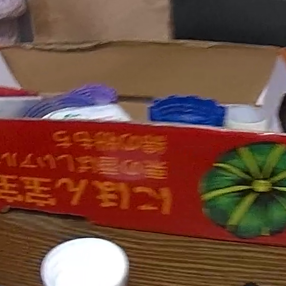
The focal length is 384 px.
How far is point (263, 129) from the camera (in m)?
0.29
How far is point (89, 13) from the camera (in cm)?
45.0
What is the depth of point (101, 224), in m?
0.23
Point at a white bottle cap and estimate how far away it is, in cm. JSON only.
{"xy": [84, 275], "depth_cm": 17.7}
